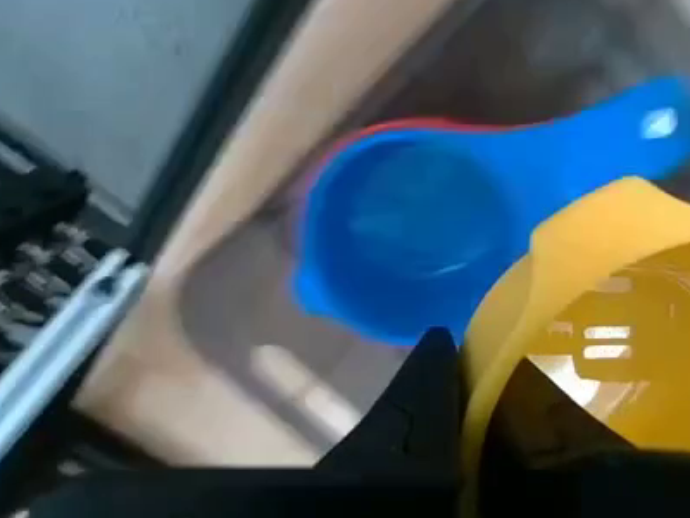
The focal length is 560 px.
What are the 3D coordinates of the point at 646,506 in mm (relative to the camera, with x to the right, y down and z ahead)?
(21, 18, 38)

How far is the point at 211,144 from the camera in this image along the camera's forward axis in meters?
0.257

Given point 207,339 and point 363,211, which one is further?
point 207,339

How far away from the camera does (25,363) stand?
266mm

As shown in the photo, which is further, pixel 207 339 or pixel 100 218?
pixel 100 218

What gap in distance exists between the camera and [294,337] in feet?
0.949

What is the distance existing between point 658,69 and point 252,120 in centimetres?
16.8

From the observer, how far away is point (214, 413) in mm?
320

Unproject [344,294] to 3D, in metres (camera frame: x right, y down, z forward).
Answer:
(0.000, 0.013, 0.200)

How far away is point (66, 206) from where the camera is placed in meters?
0.444

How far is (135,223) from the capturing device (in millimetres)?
280

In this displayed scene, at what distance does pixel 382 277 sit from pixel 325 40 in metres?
0.100

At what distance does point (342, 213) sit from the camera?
20.2 cm

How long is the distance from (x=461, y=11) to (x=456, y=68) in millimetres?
21

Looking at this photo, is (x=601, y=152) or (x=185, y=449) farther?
(x=185, y=449)

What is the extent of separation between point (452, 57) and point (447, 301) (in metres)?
0.098

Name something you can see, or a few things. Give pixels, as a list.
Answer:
- blue cup (406, 247)
- red cup (432, 123)

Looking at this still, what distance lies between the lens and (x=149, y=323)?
11.94 inches
